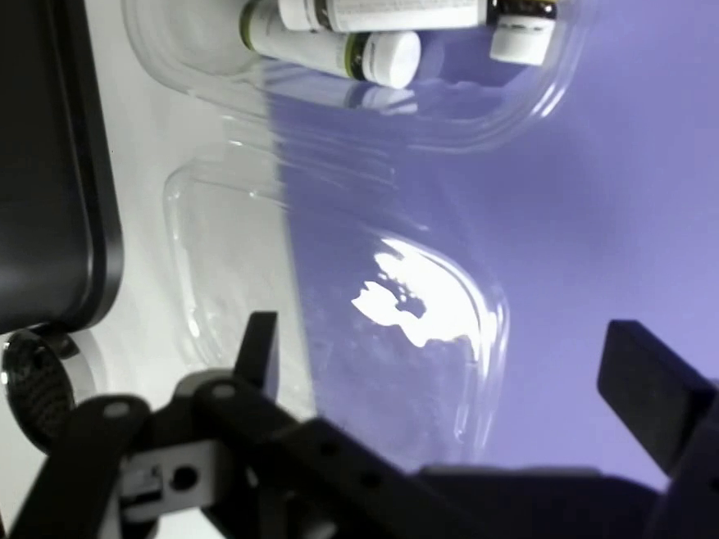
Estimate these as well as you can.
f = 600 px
Input: Say how far the round metal dish at pixel <39, 389> is from the colourless box at pixel <163, 53>.
A: 0.716m B: 0.240m C: 0.414m D: 0.139m
Output: B
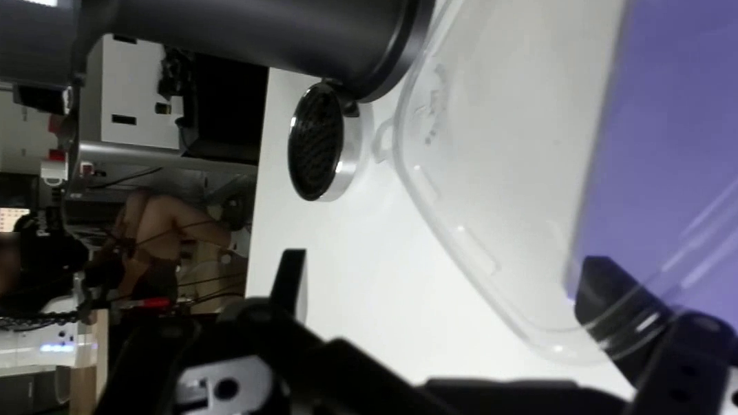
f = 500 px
Input: Say how far the metal-rimmed disc at pixel <317, 142> is from pixel <195, 150>.
A: 1.440m B: 0.719m C: 1.017m
Output: A
